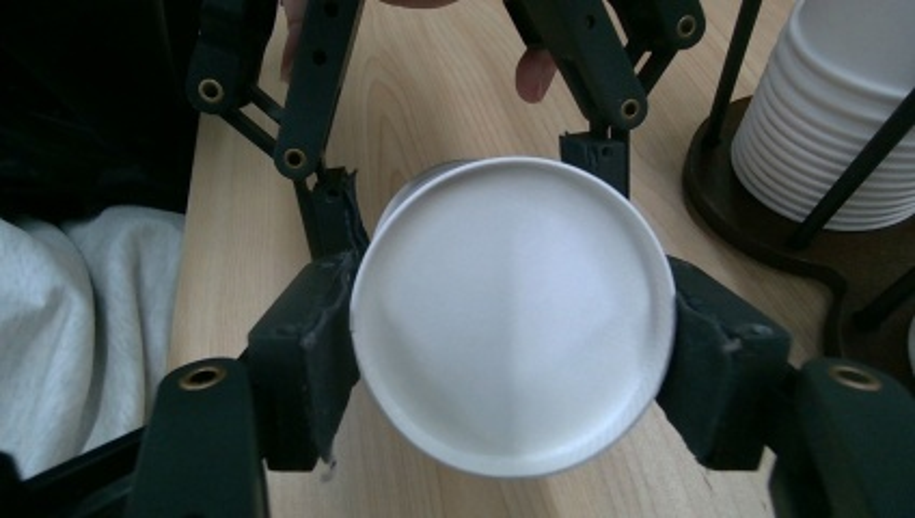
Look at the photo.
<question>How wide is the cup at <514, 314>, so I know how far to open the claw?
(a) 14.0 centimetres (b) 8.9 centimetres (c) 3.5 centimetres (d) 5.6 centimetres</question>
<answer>(d) 5.6 centimetres</answer>
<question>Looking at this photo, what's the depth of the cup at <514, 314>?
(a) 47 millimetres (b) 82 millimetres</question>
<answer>(b) 82 millimetres</answer>
